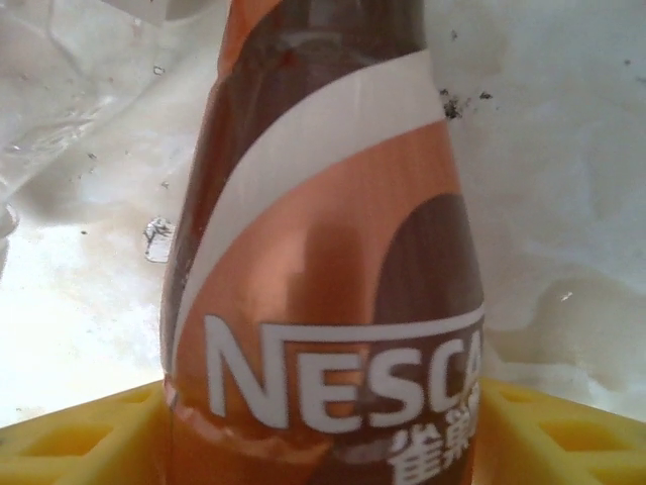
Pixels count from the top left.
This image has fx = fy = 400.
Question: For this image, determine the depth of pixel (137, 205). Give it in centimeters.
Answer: 10.7 cm

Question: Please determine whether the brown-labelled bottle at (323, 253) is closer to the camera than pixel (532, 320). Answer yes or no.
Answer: yes

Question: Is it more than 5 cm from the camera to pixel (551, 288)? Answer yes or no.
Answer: yes

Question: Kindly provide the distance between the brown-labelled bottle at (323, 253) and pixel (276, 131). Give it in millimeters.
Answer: 20 mm

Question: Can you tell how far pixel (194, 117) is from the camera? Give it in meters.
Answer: 0.098 m

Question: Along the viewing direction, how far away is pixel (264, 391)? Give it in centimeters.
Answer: 6.0 cm

